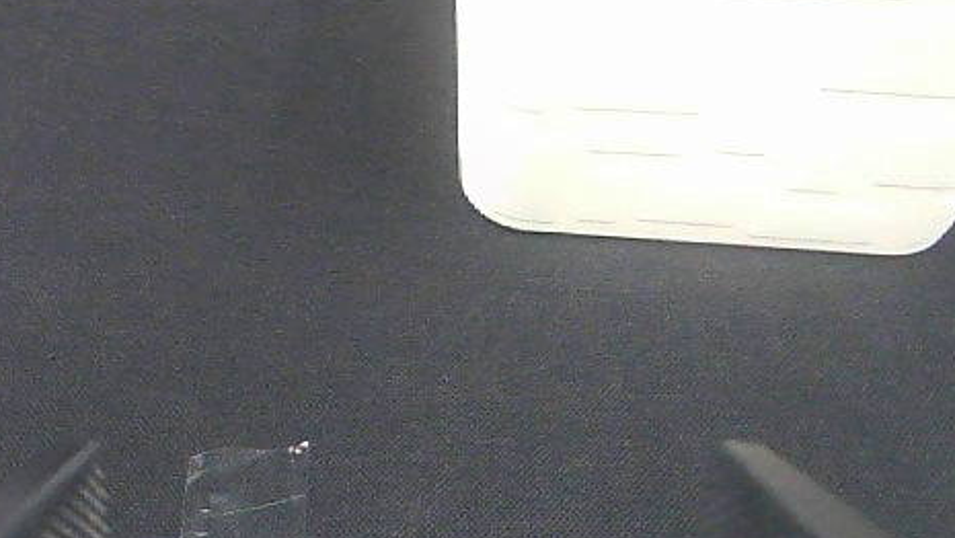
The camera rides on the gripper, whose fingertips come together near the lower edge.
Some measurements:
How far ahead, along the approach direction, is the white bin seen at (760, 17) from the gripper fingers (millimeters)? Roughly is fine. Moving straight along its axis, the tool tip reaches the level of the white bin after 226 mm.
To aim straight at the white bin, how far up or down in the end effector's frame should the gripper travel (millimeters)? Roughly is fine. To line the gripper up with the white bin in its own frame, it must move 25 mm up.
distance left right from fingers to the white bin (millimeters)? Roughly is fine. The side offset from the fingertips to the white bin works out to 117 mm to the right.
